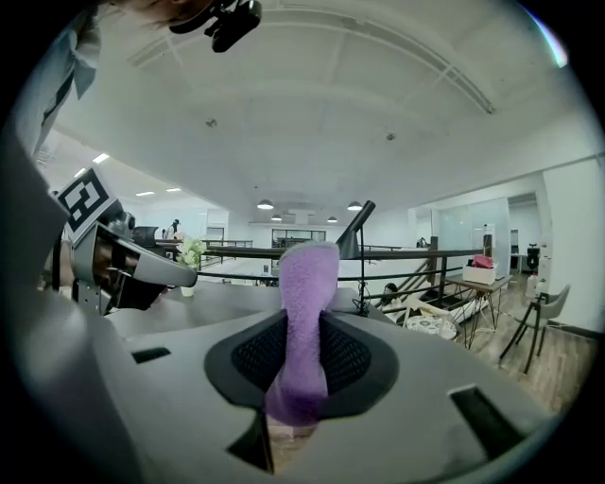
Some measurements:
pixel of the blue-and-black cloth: Blue-and-black cloth not found.
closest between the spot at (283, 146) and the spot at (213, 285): The spot at (213, 285).
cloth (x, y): (304, 313)
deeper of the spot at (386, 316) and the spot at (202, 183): The spot at (202, 183).
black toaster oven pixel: Not in frame.
